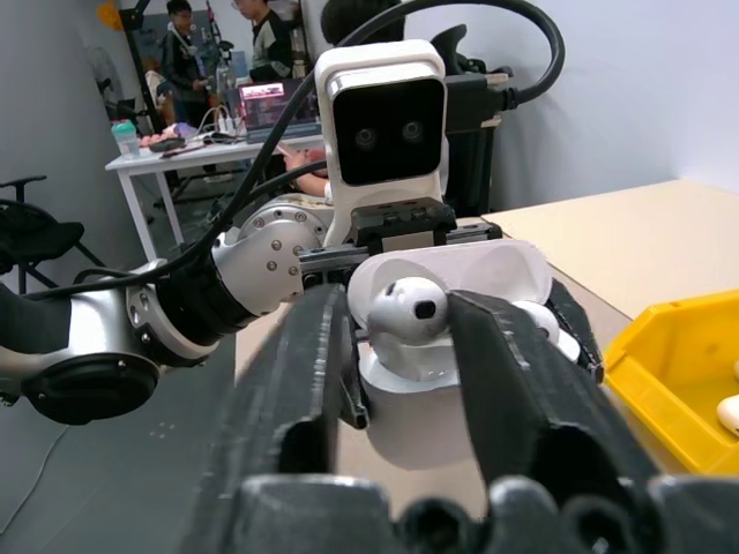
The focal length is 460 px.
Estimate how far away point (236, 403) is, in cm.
6.2
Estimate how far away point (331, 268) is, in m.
0.160
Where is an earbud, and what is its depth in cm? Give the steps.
Location: (405, 311)
Opposite edges: (407, 277), (407, 343)
Span in pixels = 343 - 277 = 66 px
Real span ≈ 1.5 cm
Distance = focal length · real span / span in pixels = 460 · 1.5 / 66 = 10.5 cm
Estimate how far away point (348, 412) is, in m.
0.118
